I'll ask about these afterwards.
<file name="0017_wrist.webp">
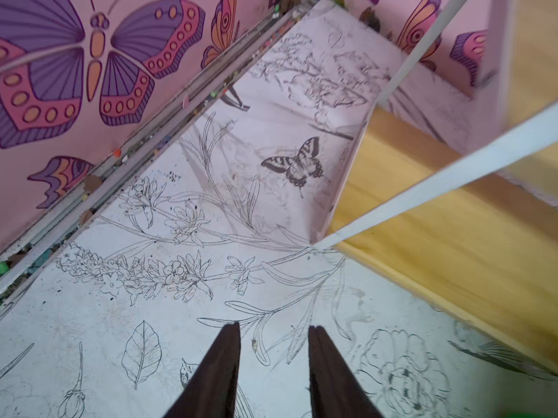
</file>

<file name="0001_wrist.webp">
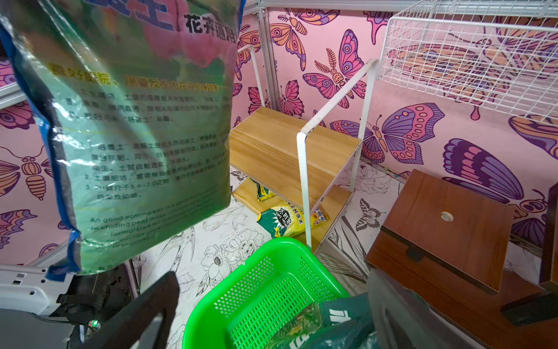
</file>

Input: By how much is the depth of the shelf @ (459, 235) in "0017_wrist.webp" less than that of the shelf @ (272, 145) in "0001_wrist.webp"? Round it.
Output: 17 centimeters
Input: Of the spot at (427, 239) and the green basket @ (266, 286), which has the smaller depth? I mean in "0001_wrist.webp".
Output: the spot at (427, 239)
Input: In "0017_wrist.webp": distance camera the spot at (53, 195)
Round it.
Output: approx. 27 centimeters
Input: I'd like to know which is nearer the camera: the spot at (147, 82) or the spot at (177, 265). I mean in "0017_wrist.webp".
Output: the spot at (177, 265)
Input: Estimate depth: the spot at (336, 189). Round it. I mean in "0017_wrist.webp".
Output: approx. 30 centimeters
